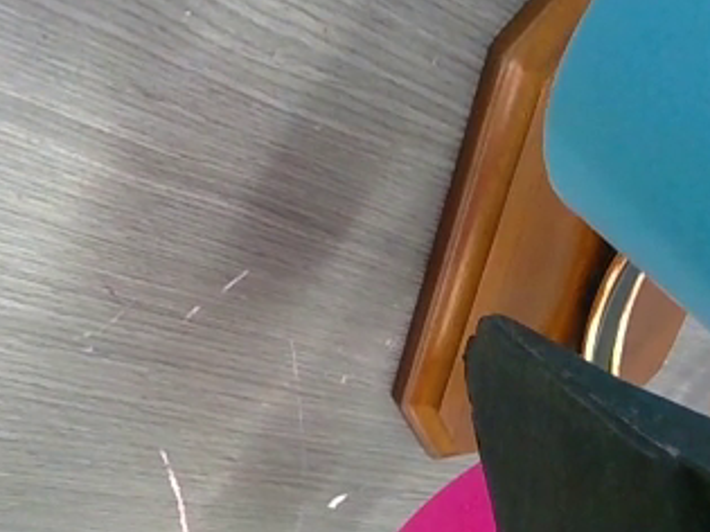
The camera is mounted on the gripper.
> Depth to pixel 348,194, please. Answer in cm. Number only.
29.3
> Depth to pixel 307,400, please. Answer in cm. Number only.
34.0
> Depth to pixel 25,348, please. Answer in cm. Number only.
26.5
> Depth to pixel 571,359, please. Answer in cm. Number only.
12.3
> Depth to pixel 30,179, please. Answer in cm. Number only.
23.5
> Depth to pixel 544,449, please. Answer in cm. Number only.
12.0
